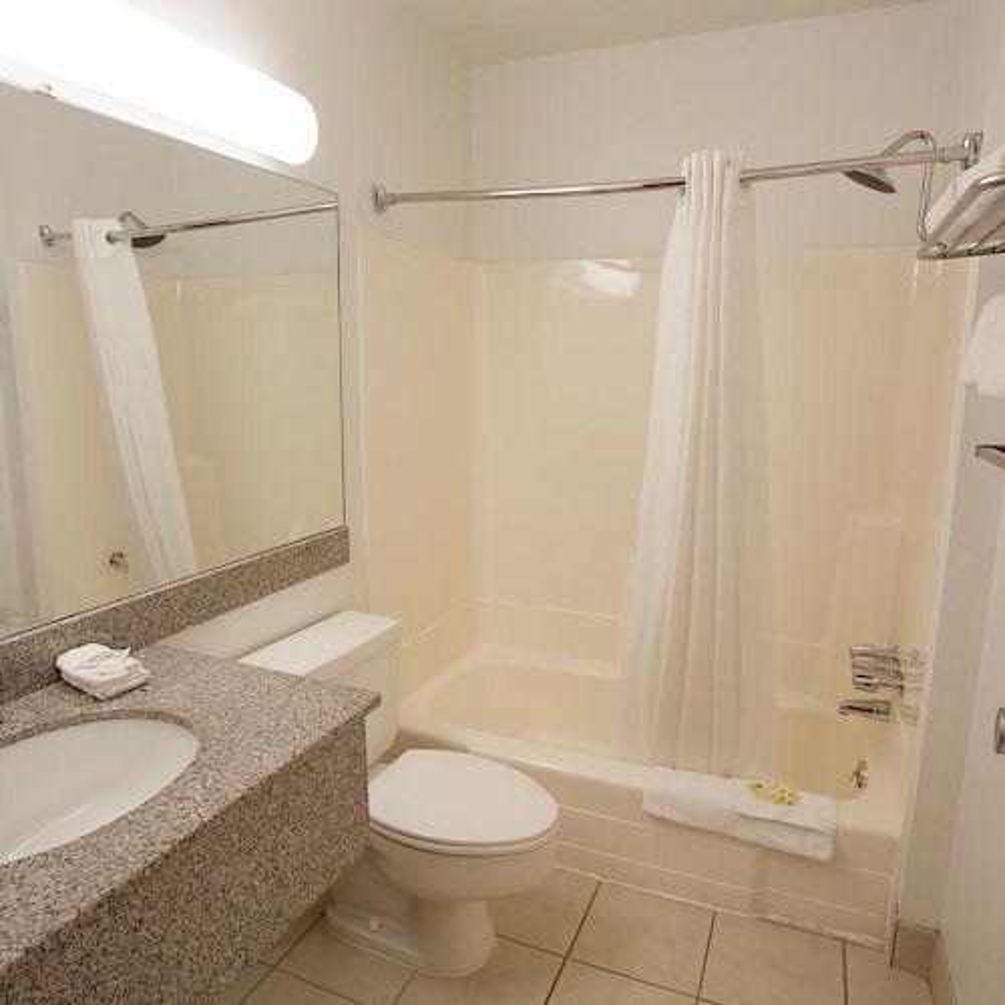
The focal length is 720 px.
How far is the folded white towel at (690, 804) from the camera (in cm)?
176.9
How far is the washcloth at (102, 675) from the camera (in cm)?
114.6
